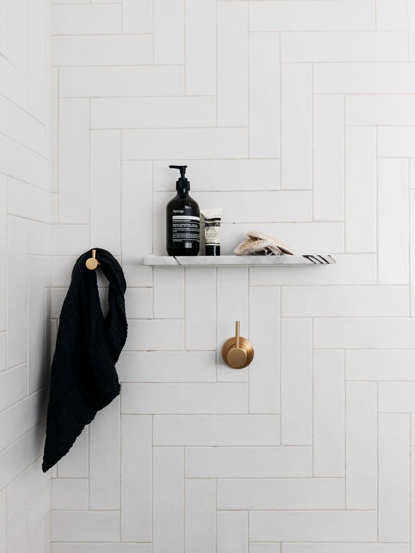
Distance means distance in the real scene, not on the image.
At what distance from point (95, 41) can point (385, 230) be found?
0.90 metres

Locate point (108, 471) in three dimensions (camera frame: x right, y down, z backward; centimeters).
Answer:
(-26, 51, -118)

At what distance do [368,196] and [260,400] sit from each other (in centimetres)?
60

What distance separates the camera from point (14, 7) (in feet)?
3.19

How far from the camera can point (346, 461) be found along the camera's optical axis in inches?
46.0

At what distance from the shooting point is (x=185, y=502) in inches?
46.3

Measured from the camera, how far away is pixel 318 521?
3.84ft

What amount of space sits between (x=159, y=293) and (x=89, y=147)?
0.42 metres

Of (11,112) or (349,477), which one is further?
(349,477)

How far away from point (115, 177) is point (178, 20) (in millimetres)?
438

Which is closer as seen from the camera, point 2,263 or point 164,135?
point 2,263

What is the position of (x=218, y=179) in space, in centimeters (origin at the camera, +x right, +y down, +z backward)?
(3, -25, -117)

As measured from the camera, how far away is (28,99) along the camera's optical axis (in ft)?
3.45

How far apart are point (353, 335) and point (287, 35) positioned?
0.80 meters

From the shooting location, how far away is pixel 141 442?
3.86 ft

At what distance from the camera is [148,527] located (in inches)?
46.3

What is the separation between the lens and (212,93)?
1171mm

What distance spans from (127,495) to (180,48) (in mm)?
1174

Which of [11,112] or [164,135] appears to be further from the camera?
[164,135]

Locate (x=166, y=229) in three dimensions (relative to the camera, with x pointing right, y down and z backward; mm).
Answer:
(-108, -123, -1171)

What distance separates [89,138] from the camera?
1.18 meters
